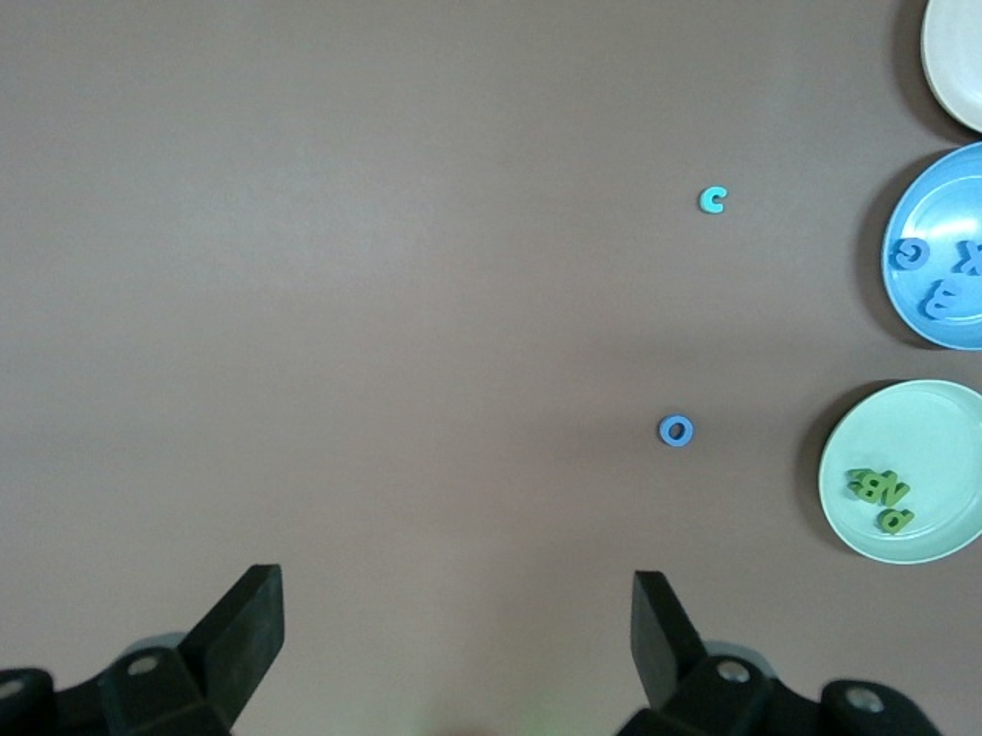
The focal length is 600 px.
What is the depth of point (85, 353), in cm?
61.6
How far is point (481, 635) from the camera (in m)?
0.67
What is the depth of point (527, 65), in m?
0.56
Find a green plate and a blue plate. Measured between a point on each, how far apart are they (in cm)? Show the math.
Green plate: at (915, 430), depth ≈ 61.6 cm
Blue plate: at (932, 241), depth ≈ 58.3 cm
Offset in the image plane ≈ 19.0 cm
Depth offset = 61.6 - 58.3 = 3.3 cm
Distance = √(offset in the image plane² + depth offset²) = √(19.0² + 3.3²) = 19.3 cm
